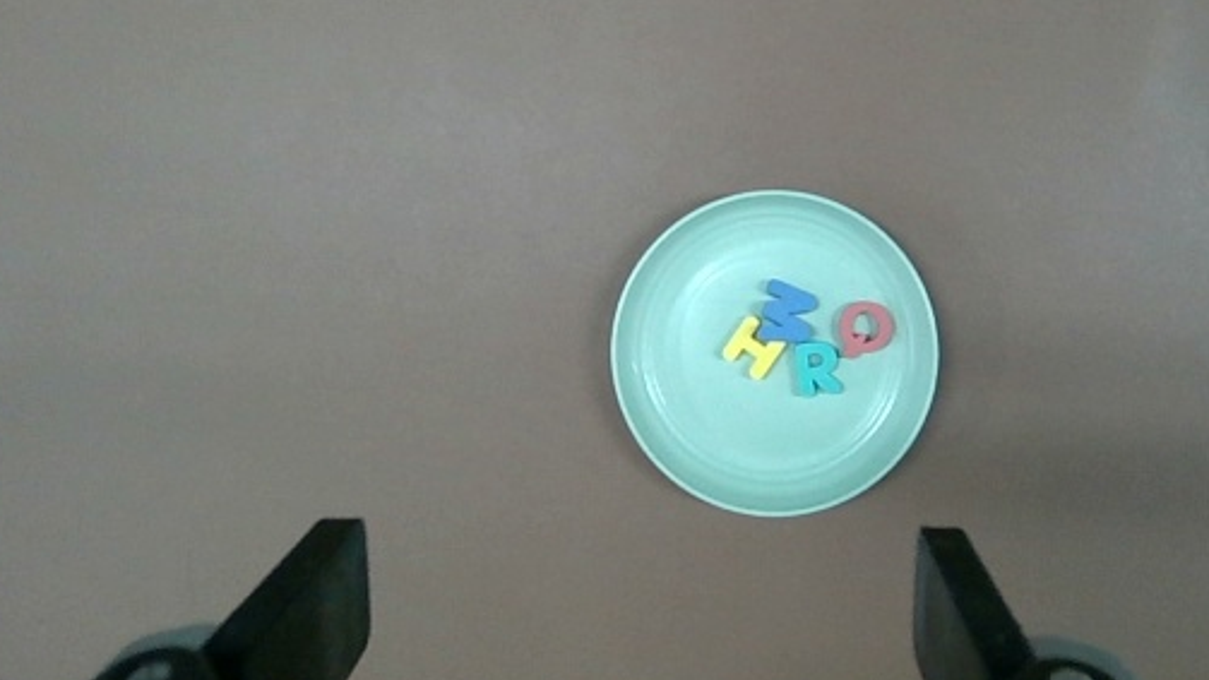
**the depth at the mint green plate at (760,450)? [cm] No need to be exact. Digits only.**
59

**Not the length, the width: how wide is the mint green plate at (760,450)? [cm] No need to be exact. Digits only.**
20

